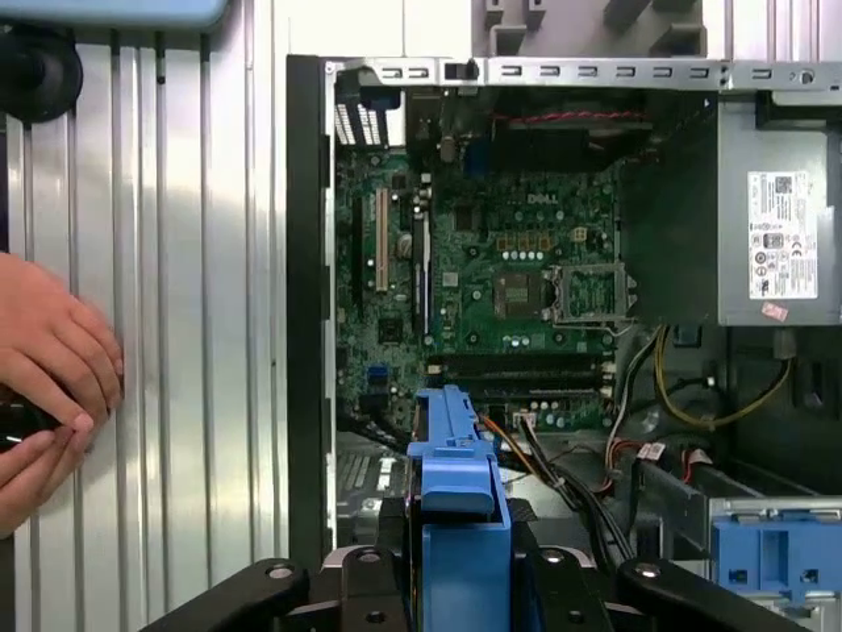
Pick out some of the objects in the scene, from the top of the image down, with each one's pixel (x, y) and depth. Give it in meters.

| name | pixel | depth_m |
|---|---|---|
| grey plastic part | [567, 28] | 0.467 |
| grey plastic part | [679, 40] | 0.439 |
| grey power supply unit | [733, 223] | 0.315 |
| green computer motherboard | [504, 289] | 0.452 |

